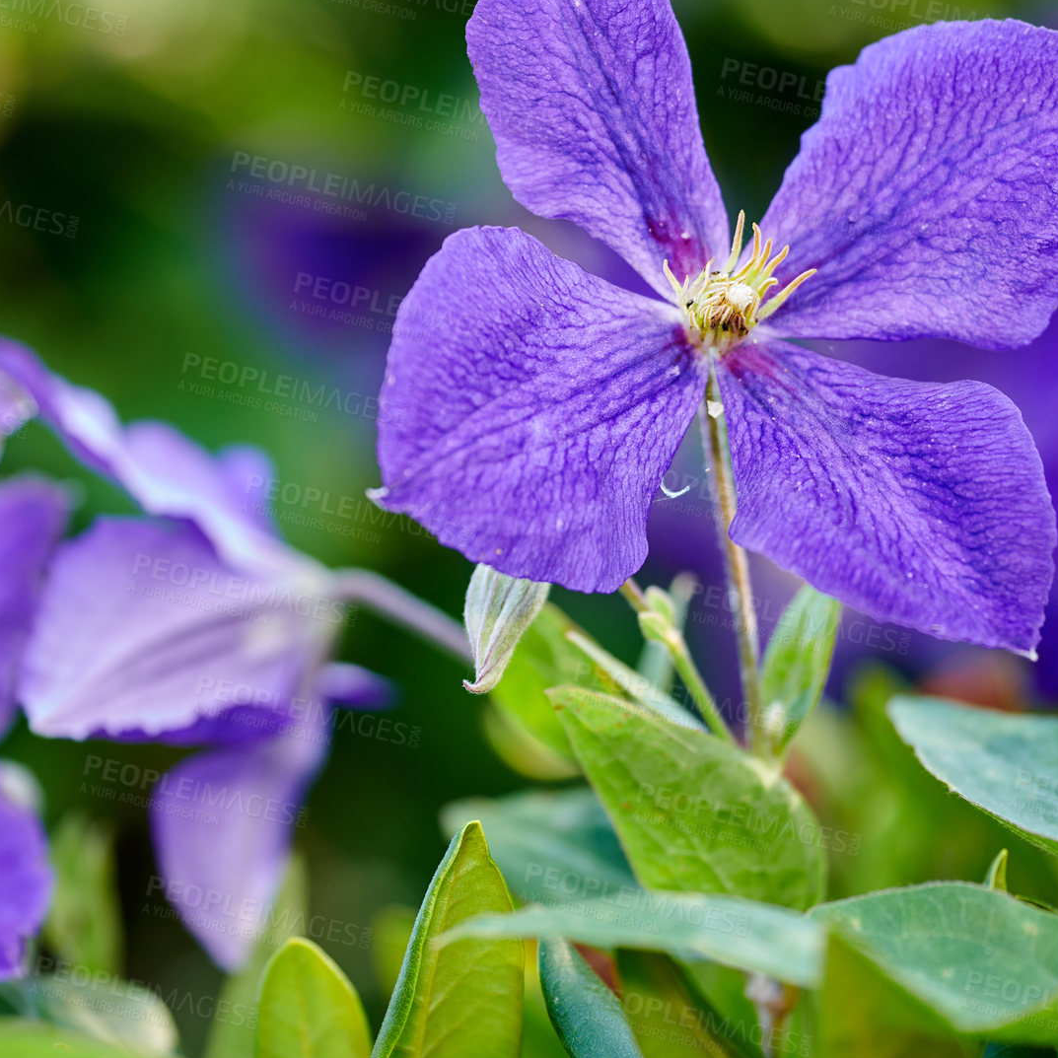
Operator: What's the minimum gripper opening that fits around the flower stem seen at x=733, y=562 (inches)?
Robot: 0.1 in.
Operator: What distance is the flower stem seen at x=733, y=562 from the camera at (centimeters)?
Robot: 28.7 cm.
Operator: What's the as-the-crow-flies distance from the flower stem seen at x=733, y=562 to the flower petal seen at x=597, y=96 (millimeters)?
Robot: 65 mm.
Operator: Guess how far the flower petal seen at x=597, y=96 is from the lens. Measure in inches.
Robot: 11.2 in.
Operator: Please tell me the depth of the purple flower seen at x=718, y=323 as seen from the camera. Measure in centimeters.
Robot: 29.3 cm.
